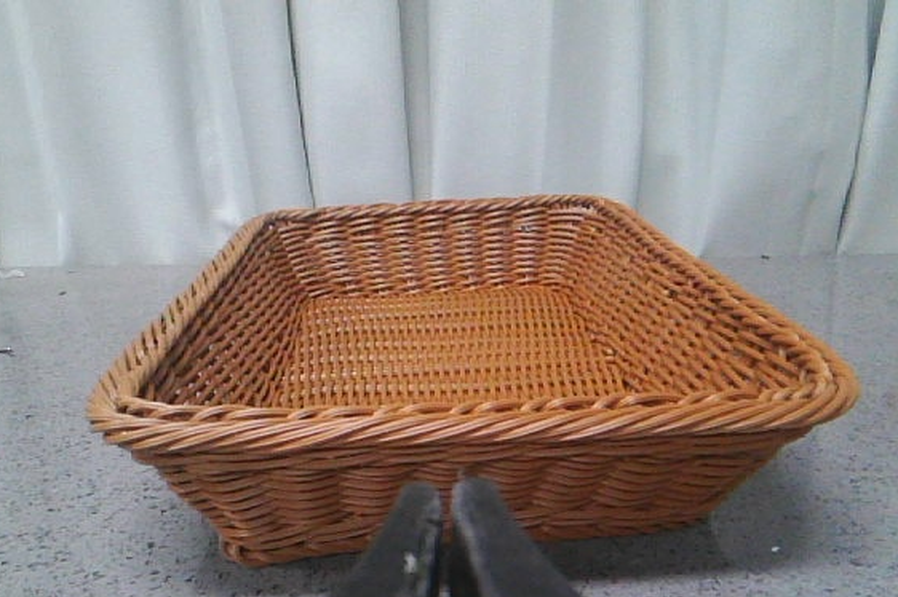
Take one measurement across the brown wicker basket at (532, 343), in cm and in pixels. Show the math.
Physical size ~ 23.7 cm
Edges: (90, 403), (820, 342)
Size in pixels = sqrt((820 - 90)**2 + (403 - 342)**2) = 733 px
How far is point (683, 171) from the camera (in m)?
0.65
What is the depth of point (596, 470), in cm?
24.8
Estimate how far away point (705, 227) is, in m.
0.65
